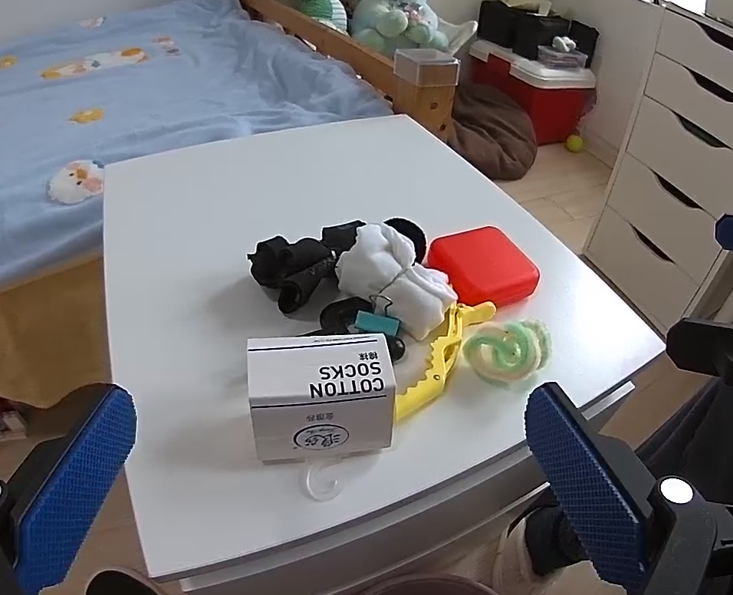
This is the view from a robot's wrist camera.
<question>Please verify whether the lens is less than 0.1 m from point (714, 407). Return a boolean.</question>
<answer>False</answer>
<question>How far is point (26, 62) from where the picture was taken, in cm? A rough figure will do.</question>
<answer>About 93 cm</answer>
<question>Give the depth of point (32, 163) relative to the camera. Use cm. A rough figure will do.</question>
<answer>About 52 cm</answer>
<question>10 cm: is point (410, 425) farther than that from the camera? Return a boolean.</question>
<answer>True</answer>
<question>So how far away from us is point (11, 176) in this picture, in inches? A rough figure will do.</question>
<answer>About 19 in</answer>
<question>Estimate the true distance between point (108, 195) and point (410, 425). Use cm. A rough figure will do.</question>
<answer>About 32 cm</answer>
